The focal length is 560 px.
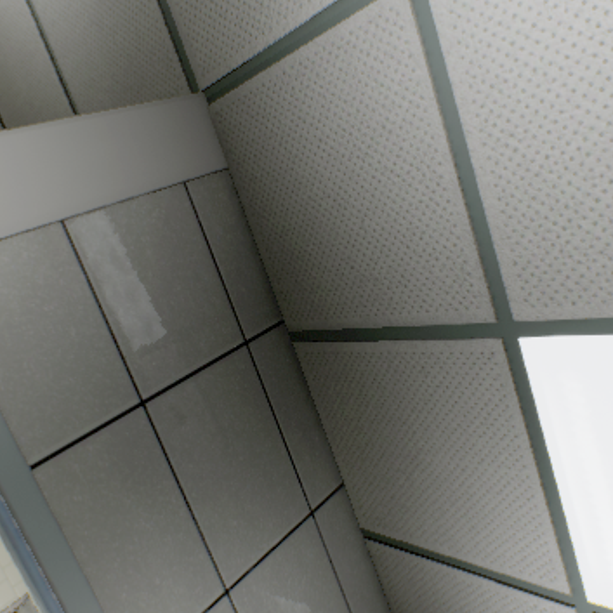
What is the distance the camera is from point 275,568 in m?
2.25

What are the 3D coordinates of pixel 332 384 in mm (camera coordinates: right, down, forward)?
(102, 324, 2283)

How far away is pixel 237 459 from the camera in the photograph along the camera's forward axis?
215 centimetres

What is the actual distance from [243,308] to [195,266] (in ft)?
0.88

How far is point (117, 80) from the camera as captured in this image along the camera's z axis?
247 centimetres

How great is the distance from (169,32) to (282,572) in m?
2.18

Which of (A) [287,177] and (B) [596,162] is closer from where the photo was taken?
(B) [596,162]

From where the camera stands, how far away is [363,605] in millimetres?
2576

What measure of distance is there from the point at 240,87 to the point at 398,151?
2.24 feet

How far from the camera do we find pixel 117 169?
1877 millimetres

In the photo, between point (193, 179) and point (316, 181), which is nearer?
point (316, 181)

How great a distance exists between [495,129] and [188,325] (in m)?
1.22

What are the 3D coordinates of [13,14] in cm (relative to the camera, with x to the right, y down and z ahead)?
(-153, -151, 287)

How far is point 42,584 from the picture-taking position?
1.65 m

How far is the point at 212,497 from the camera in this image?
207 centimetres

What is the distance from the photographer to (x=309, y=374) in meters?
2.36

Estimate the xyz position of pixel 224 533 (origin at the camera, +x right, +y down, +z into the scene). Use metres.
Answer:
(-0.32, 0.87, 2.10)

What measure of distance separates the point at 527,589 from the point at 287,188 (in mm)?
1686

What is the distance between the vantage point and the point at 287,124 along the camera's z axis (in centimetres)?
189

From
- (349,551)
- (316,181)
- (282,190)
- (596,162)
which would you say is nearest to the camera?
(596,162)

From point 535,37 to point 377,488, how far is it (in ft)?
5.79

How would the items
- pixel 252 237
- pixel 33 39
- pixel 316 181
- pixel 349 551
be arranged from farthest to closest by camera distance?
pixel 33 39, pixel 349 551, pixel 252 237, pixel 316 181

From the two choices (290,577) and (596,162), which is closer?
(596,162)
